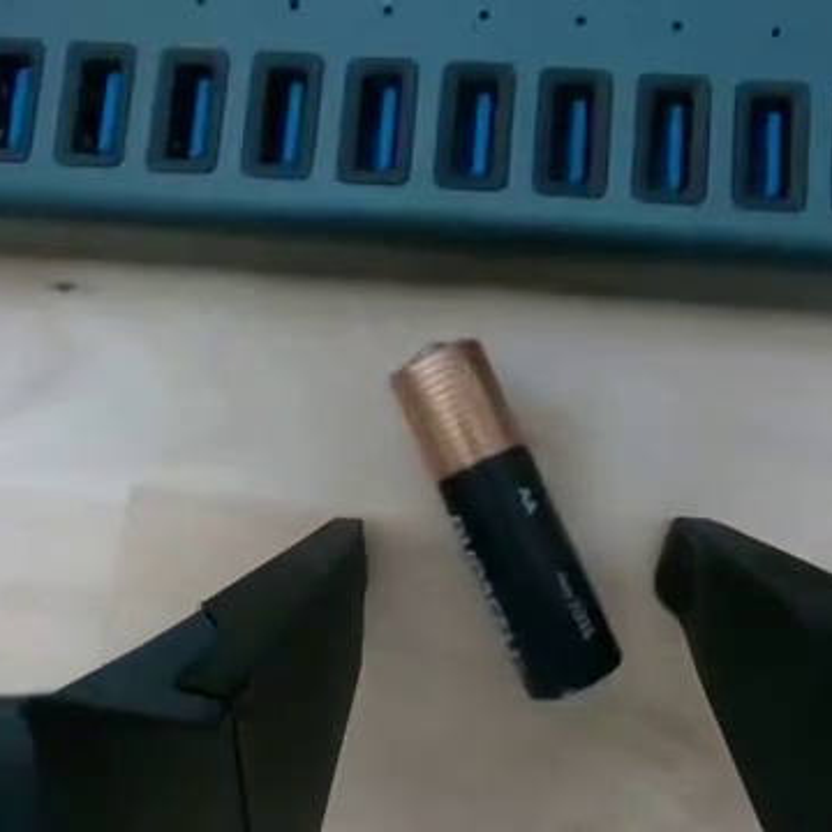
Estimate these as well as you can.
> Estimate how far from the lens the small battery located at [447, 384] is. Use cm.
9.5 centimetres
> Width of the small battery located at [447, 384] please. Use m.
0.012 metres
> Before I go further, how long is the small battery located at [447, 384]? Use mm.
47 millimetres
